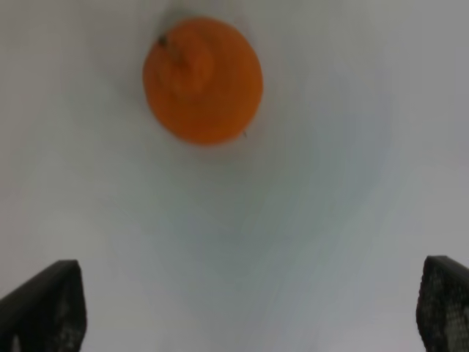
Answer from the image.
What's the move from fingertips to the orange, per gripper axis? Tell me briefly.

Move 2.2 centimeters to the left, 3.2 centimeters up and 16.7 centimeters forward.

